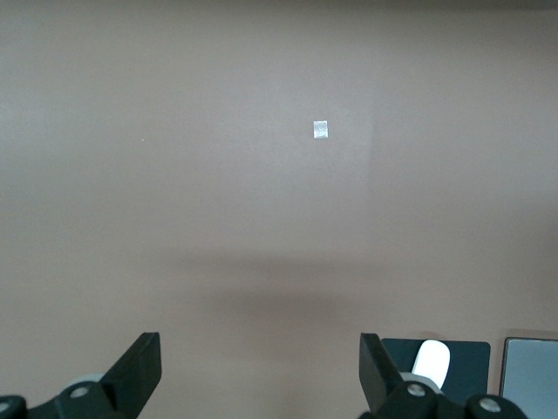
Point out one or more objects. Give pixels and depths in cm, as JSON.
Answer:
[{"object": "white mouse", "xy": [431, 357], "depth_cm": 61.8}, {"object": "silver laptop", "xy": [530, 376], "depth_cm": 62.4}]

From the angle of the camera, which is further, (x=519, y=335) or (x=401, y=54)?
(x=519, y=335)

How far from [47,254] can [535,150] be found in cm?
91.5

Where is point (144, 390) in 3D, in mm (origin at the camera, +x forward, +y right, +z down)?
(135, -55, 71)

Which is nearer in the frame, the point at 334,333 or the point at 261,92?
the point at 261,92

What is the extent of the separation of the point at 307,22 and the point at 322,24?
26 mm

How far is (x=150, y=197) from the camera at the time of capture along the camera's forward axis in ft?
2.042

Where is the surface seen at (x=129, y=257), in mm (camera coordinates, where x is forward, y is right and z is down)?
(635, -287, 83)

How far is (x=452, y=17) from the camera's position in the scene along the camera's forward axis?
1.866 feet

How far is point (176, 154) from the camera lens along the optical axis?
2.009 ft

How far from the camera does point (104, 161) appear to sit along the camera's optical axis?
0.618 metres

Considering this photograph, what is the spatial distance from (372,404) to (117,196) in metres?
0.610

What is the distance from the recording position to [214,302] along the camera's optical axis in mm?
638

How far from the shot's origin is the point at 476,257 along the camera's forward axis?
61.2cm

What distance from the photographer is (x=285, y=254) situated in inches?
24.56

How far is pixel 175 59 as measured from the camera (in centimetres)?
59.3

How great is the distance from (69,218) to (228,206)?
11.99 inches
